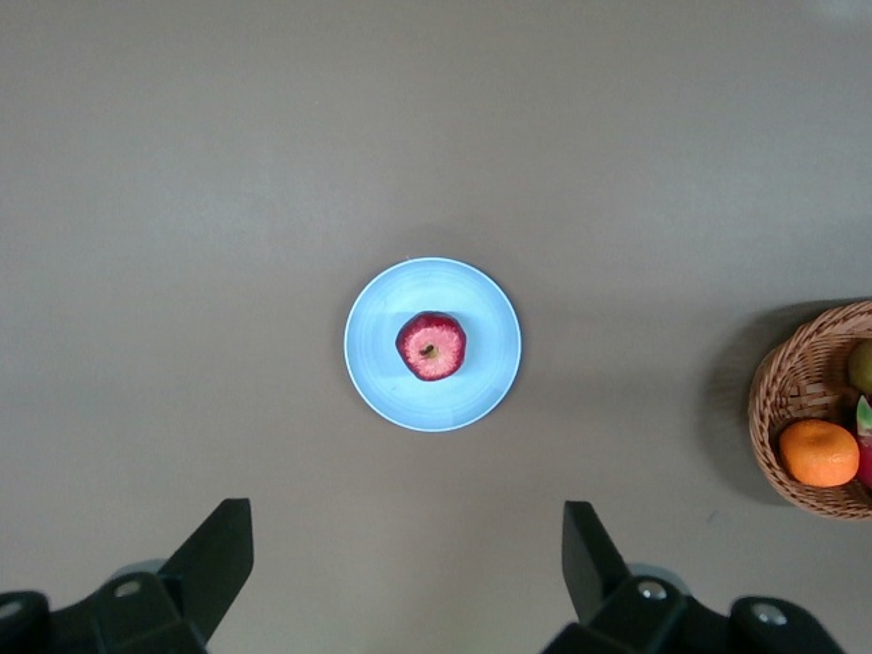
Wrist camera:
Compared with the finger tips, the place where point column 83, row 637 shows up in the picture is lower.
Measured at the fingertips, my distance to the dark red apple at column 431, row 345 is 0.371 m.
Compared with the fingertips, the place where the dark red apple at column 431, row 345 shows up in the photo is higher.
